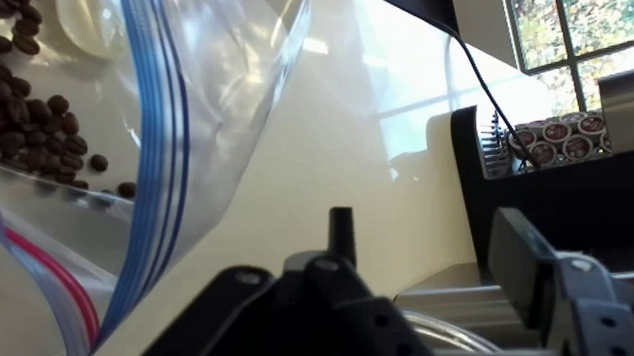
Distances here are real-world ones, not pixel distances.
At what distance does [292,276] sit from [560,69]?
14.552 ft

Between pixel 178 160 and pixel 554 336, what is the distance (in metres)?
0.130

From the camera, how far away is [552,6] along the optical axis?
3.998 meters

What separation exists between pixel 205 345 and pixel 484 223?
0.718 meters

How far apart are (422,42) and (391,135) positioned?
22.8 centimetres

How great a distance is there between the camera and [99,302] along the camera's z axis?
9.46 inches

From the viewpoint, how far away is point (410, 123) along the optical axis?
2.107ft

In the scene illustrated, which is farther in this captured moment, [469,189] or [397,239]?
[469,189]

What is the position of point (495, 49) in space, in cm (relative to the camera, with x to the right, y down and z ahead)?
(142.7, -103.6, 408.0)

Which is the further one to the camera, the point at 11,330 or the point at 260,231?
the point at 260,231

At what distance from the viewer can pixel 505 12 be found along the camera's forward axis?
4.030 metres

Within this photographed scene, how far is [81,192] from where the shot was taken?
24.2cm

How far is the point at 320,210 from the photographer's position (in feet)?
1.396

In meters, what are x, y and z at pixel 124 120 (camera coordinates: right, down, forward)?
(-0.101, -0.030, 0.271)

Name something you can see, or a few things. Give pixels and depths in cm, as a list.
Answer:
- coffee machine [625,206]: 66.3 cm
- coffee beans [13,110]: 22.0 cm
- countertop [348,156]: 48.5 cm

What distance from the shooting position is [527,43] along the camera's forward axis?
4109mm

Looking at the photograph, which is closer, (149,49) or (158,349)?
(158,349)

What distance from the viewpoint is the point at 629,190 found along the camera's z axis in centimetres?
66.0
